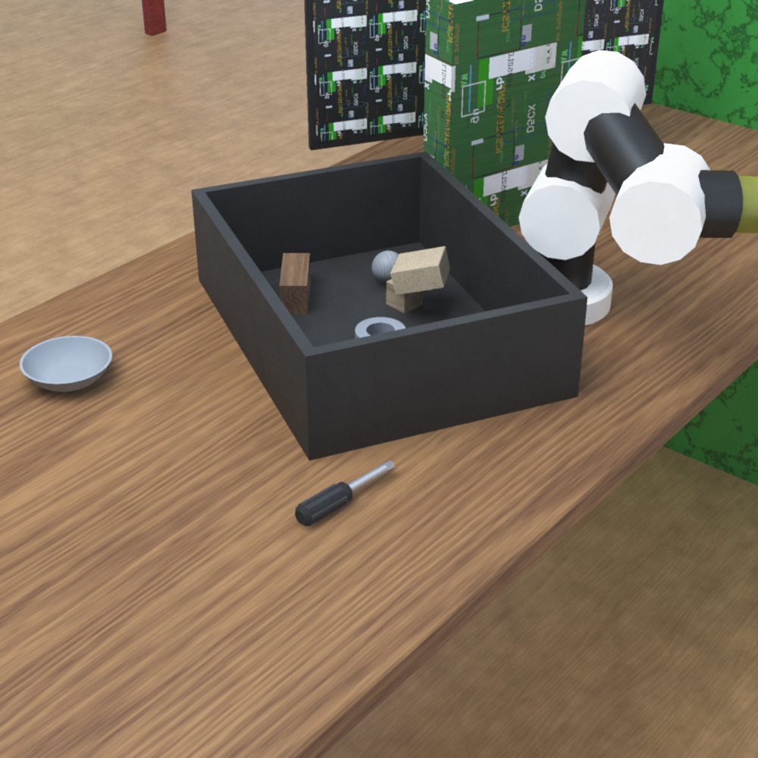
From the viewpoint of this photo, pixel (441,358) is 1.29 m away.
The camera is separated from the screwdriver at (335,496) by 1.21 m.
From the look of it, the box at (420,270) is 1.47 m from the camera.
Relative to the camera, the bowl at (66,362) sits at a depth of 1.43 m.
Of the block at (295,283) and pixel (653,5), the one nearer the lens is the block at (295,283).
As for pixel (422,321) and pixel (630,192), the farther away is pixel (422,321).
Of pixel (579,552) and pixel (700,248), the camera is farther from pixel (579,552).
The screwdriver at (335,496) and the block at (295,283) sit about 0.37 m from each other.
